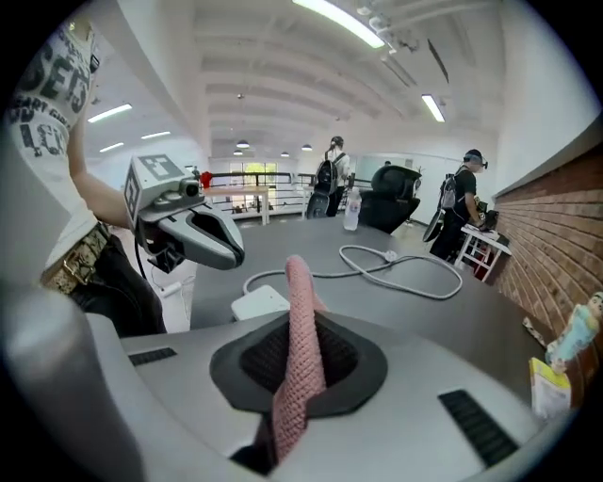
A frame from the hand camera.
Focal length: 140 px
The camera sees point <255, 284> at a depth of 12.2 in.
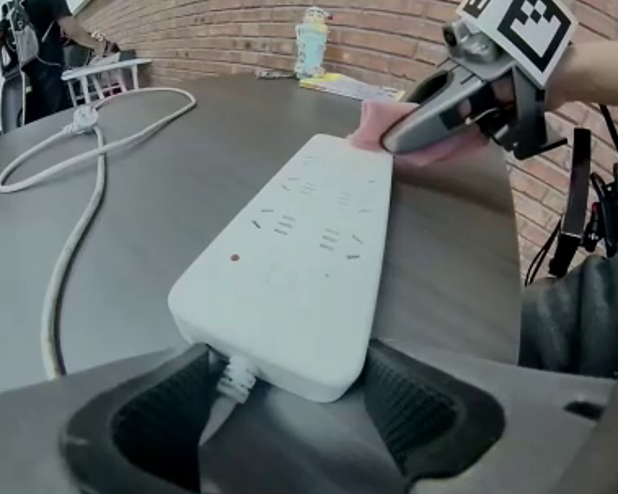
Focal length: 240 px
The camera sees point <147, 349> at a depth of 4.0 in.
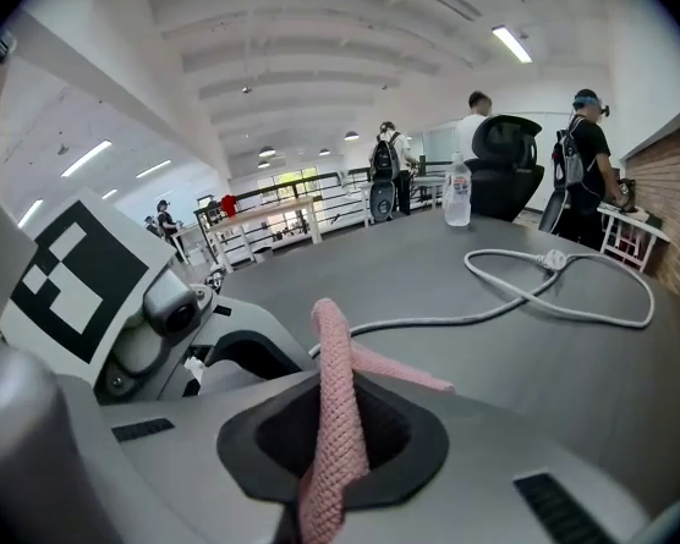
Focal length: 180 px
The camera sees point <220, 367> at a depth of 7.2 in.
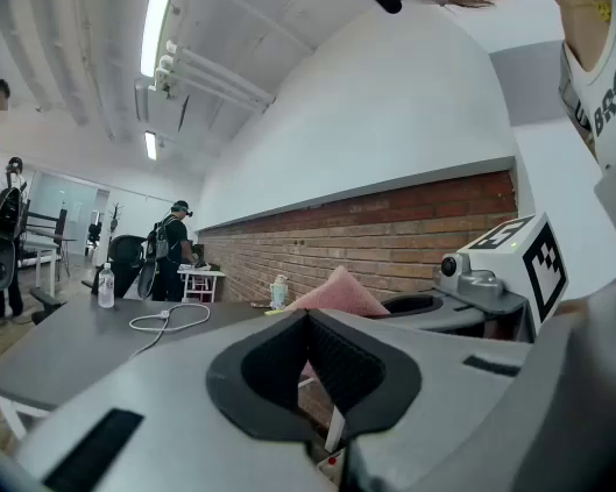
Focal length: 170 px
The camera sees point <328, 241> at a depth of 39.8 in.
